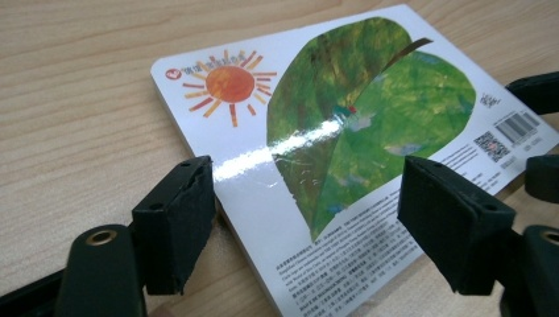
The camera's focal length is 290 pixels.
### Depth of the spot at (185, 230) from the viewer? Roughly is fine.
0.07 m

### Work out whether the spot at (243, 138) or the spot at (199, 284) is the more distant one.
the spot at (243, 138)

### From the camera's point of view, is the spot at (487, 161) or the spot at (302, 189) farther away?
the spot at (487, 161)

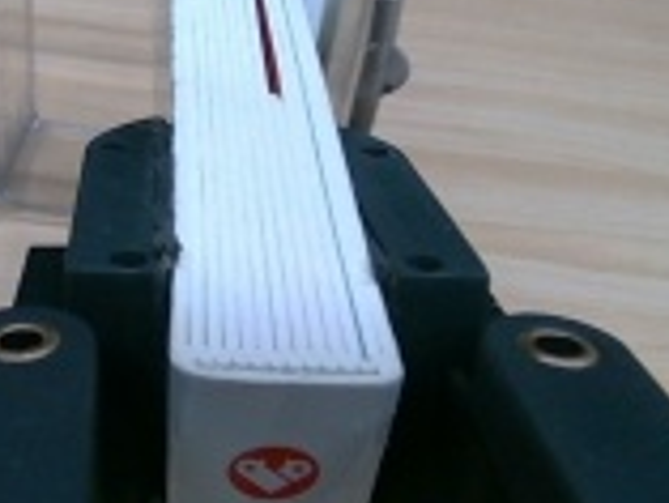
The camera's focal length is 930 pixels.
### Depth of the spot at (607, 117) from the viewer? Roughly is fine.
0.35 m

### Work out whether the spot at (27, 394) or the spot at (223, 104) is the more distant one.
the spot at (223, 104)

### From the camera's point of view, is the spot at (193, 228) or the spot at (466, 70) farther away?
the spot at (466, 70)

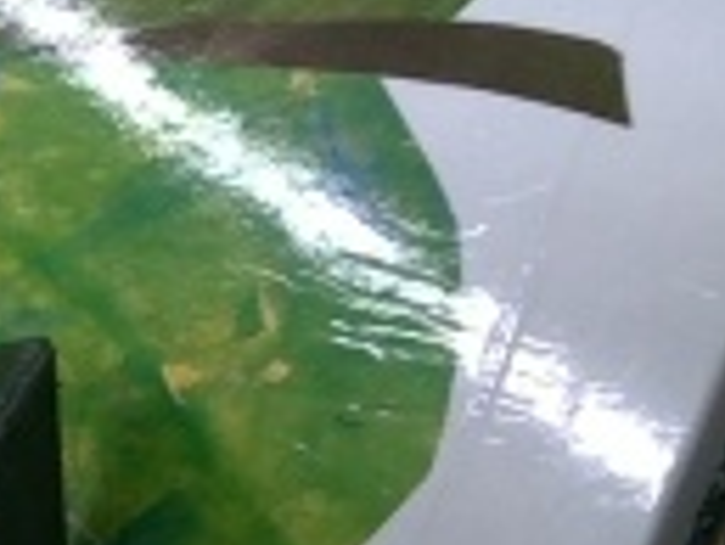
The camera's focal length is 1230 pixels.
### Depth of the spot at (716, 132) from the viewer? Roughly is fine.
0.08 m

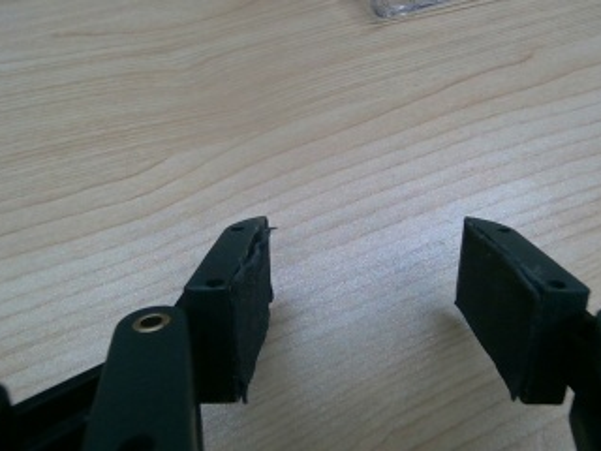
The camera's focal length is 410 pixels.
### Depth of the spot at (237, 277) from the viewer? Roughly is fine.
0.07 m

